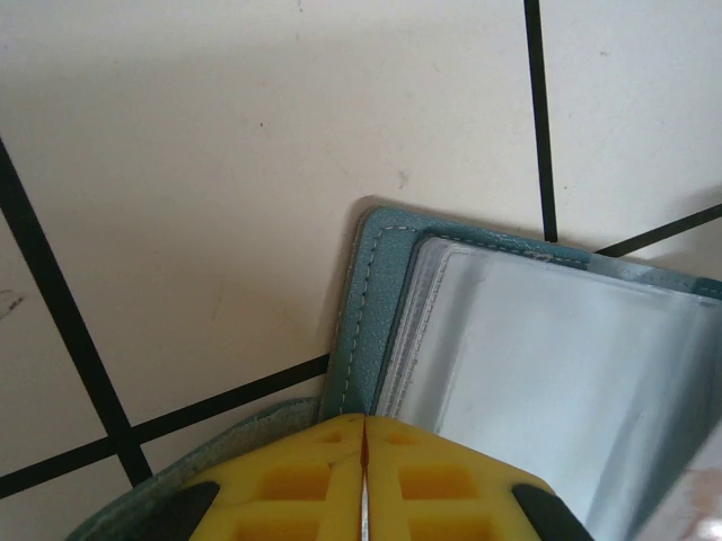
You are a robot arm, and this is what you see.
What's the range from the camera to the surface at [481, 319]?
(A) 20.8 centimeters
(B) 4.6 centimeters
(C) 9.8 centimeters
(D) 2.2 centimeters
C

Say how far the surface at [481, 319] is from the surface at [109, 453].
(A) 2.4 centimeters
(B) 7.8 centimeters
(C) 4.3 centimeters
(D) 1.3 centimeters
B

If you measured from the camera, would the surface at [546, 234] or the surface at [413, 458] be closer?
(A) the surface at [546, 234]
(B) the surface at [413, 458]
B

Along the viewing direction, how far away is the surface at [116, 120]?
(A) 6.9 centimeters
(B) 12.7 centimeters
A

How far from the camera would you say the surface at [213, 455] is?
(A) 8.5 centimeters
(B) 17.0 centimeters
A

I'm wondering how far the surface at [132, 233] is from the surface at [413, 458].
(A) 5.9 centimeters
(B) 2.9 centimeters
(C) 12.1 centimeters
A

